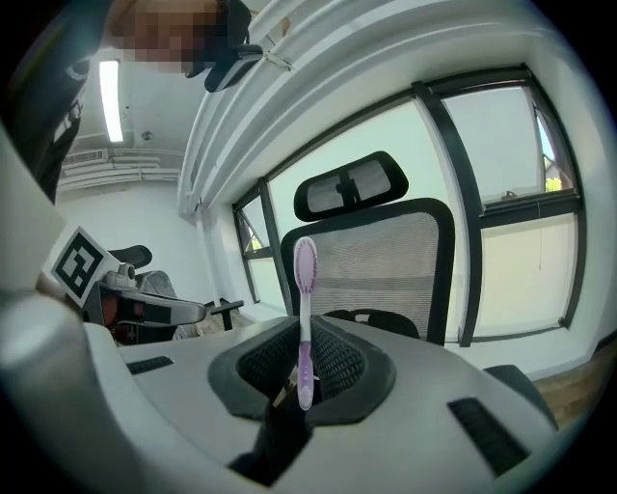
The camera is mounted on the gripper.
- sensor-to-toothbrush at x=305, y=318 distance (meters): 0.1
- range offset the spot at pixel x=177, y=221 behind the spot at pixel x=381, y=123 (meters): 1.5
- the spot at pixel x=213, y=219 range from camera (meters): 2.2
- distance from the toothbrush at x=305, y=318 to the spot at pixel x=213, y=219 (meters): 2.7
